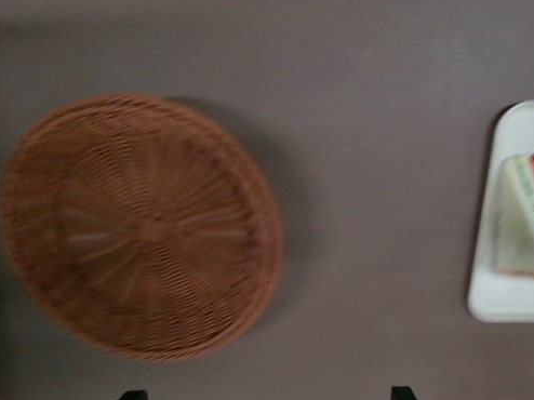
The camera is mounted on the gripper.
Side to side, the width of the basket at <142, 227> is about 29.0 cm.
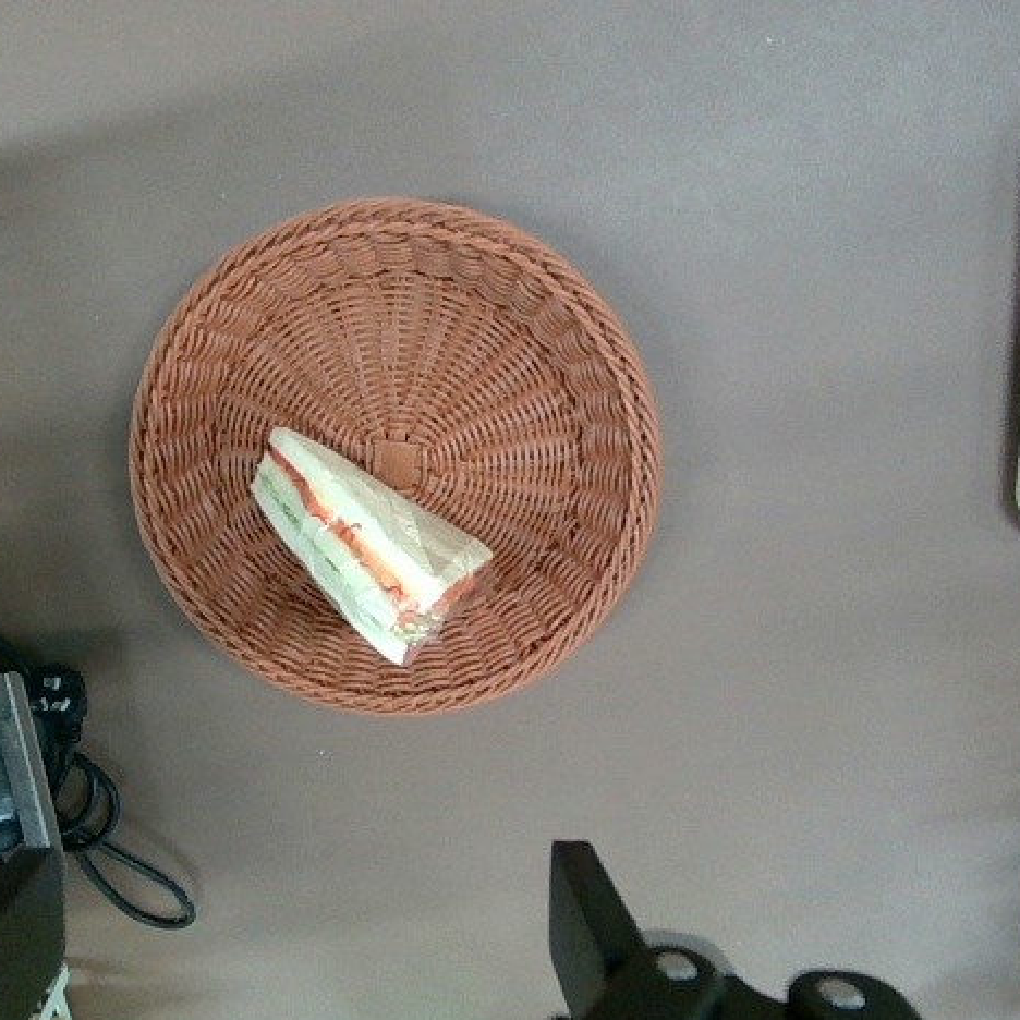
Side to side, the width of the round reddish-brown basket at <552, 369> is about 29.0 cm.
